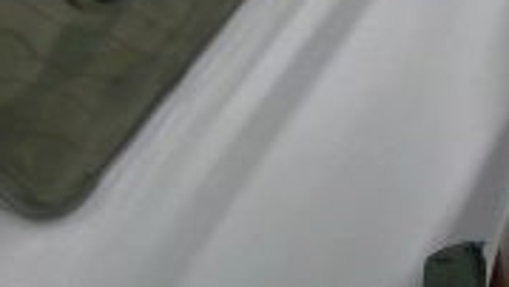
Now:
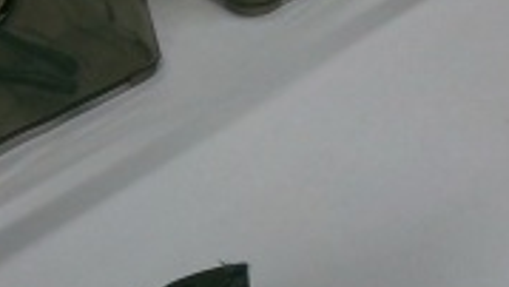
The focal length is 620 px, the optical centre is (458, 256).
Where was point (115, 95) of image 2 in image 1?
out of view
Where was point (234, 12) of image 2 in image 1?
[28, 218]
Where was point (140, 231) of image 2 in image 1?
out of view
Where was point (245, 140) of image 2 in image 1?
out of view
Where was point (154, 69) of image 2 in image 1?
out of view
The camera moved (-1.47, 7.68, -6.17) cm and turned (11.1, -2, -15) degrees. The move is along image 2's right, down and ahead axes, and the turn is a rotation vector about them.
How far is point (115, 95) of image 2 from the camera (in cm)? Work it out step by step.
Same point in image 1: out of view, so can't triangulate
Estimated depth ≈ 17.7 cm
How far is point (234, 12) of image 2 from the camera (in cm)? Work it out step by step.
Same point in image 1: (28, 218)
Lens distortion: small
Without the rotation = (28, 218) rotated by (-11.1, 2, 15) degrees = (71, 232)
Disparity in y = 232 - 12 = 220 px
Pixels from centre = 232 - 256 = -24 px
Depth = (focal length · move down - pixels from centre · move ahead) / disparity = (620 · 7.68 - (-24) · (-6.17)) / 220 = (4761.6 - 148.08) / 220 = 4613.52 / 220 = 21.0 cm
